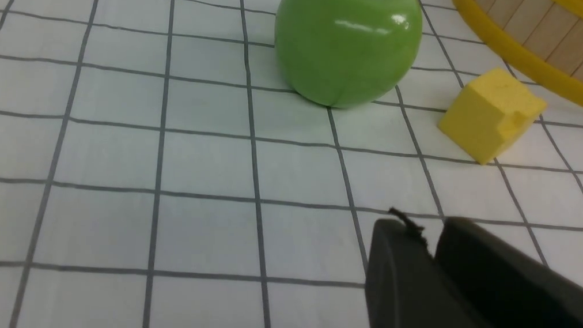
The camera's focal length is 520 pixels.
Q1. Reading the photo right to left like a line of Arabic text, do you come to the basket near (519, 3) before or after the photo's centre?
A. after
B. before
A1. B

Q2. Suppose you stand behind the camera facing the same way. Which shoulder, right or left, is the yellow cube near (496, 108) closer to?
A. left
B. right
A2. B

